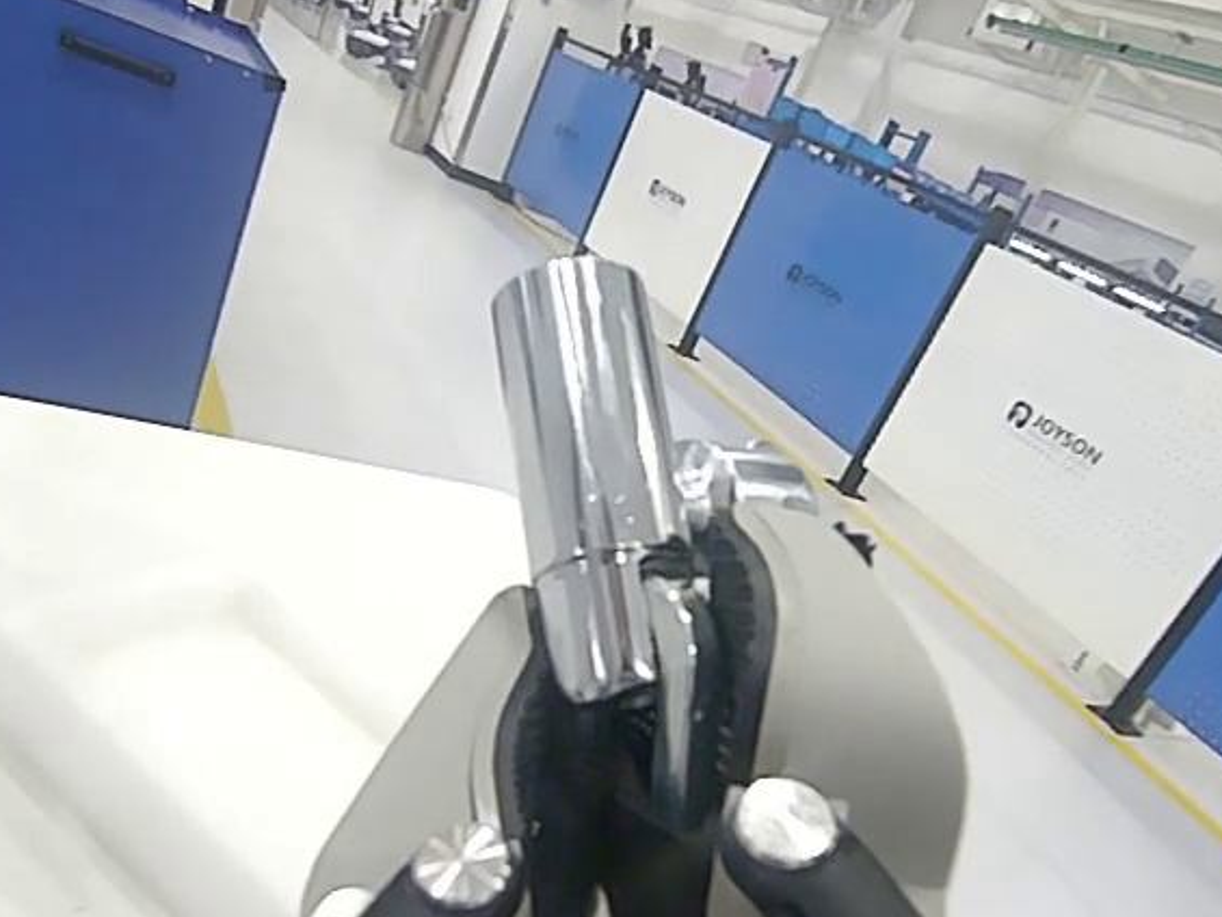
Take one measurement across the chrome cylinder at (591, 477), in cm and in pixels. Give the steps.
True size: about 1.7 cm
Edge pixels: (520, 488), (671, 465)
Apparent size = sqrt((671 - 520)^2 + (488 - 465)^2) = 153 px
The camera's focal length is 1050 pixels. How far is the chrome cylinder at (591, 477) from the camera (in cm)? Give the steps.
Distance = focal length * true size / apparent size = 1050 * 1.7 / 153 = 11.7 cm
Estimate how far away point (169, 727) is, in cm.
47.2
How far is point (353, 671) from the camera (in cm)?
53.8
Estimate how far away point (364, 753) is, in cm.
51.7
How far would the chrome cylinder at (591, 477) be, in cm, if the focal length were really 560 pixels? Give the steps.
Distance = focal length * true size / apparent size = 560 * 1.7 / 153 = 6.2 cm
